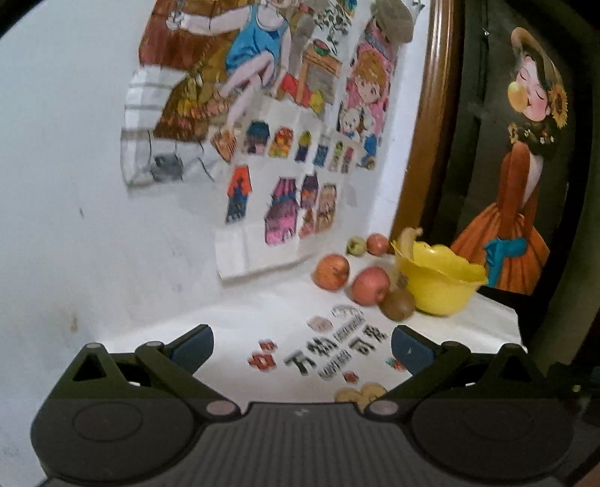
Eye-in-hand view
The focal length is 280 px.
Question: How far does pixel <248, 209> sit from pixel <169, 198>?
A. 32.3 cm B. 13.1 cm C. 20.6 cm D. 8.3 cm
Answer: B. 13.1 cm

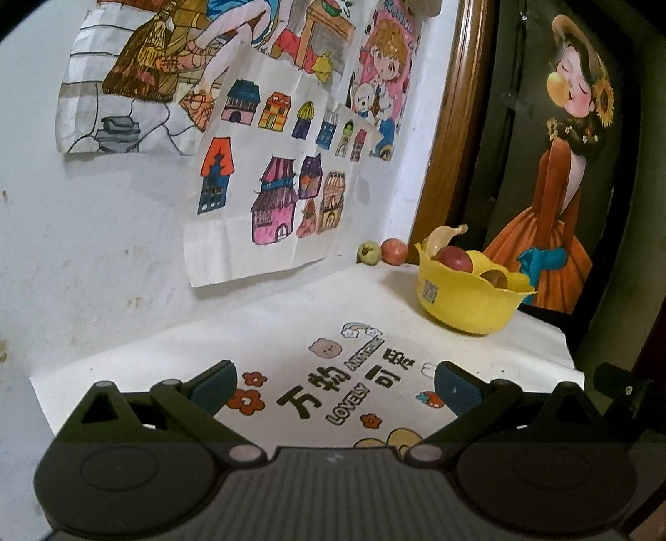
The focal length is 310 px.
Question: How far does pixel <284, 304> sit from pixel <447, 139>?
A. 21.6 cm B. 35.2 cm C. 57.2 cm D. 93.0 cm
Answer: C. 57.2 cm

